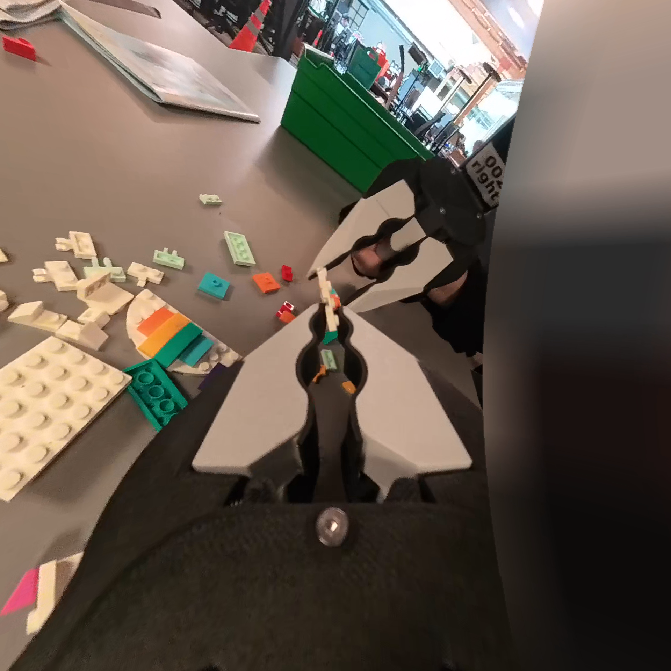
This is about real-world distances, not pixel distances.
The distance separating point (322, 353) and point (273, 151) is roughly 32.6 centimetres.
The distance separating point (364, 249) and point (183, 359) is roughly 16.8 centimetres.
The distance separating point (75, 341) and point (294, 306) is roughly 13.2 centimetres.
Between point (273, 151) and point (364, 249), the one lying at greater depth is point (273, 151).
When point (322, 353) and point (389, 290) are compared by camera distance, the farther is point (322, 353).
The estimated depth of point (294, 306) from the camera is 22.4 centimetres.
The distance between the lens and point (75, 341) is 12.4 centimetres.
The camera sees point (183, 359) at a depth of 14.4 centimetres.
